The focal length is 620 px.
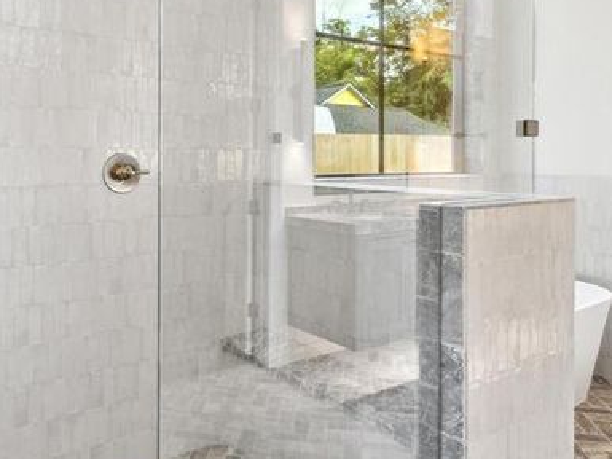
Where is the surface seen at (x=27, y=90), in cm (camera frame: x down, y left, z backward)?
(-48, 97, -200)

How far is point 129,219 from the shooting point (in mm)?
2332

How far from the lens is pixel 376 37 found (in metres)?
1.81

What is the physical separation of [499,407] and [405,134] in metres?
0.75

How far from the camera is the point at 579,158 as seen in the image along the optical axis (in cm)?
368

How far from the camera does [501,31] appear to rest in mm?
1971

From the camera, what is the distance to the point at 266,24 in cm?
172

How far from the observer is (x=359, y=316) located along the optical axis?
171 cm

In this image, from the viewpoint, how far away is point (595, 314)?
304 cm

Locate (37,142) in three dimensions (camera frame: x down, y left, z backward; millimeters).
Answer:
(-307, 950, -2053)

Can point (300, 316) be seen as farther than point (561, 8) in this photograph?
No

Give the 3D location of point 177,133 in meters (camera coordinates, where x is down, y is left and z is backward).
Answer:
(-0.25, 0.33, -1.54)

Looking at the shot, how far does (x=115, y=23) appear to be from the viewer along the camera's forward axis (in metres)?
2.20

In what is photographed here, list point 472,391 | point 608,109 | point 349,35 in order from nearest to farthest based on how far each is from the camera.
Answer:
point 472,391 < point 349,35 < point 608,109

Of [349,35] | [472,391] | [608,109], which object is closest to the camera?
[472,391]

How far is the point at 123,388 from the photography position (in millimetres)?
2348

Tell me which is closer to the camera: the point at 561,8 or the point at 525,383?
the point at 525,383

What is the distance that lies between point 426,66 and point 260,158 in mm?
574

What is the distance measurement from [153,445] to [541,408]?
4.72 feet

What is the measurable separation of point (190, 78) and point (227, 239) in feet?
1.46

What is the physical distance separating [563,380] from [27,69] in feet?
6.23

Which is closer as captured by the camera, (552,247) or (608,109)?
(552,247)

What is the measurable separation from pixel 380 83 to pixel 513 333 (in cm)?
76
